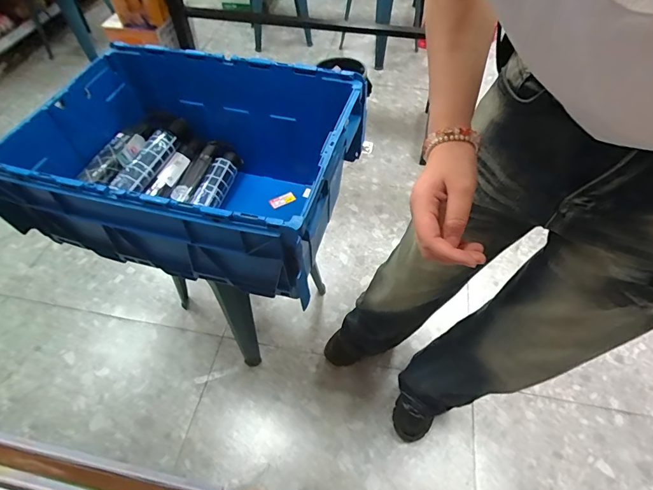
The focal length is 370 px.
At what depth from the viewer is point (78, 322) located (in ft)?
3.780

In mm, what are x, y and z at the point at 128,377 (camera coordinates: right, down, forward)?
(-578, 388, 1073)

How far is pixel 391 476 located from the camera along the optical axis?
0.967 metres

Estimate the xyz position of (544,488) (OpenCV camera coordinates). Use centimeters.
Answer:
(56.6, 63.2, 95.2)

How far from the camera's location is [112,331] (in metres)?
1.154

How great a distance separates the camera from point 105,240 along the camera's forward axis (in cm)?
65.1

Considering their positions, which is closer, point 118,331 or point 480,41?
point 480,41

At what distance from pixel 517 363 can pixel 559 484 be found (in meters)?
0.574

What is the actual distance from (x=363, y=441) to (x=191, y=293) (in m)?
0.705

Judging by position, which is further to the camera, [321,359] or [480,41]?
[321,359]

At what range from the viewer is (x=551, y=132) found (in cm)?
40.4

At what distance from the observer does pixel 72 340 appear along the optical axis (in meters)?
1.122

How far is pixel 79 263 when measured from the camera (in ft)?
4.172

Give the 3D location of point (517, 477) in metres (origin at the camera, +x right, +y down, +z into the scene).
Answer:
(0.505, 0.614, 0.969)

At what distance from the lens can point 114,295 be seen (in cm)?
122.5

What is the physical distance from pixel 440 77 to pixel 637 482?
121.2 centimetres

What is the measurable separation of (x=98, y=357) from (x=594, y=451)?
143.8 centimetres

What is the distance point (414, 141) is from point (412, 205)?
1.579 m

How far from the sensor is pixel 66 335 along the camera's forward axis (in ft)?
3.700

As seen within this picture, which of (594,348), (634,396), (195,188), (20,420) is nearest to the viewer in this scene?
(594,348)

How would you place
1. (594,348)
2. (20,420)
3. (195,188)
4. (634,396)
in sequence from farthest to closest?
1. (634,396)
2. (20,420)
3. (195,188)
4. (594,348)

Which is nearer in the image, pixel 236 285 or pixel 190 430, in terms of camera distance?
pixel 236 285

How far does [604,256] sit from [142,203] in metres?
0.618
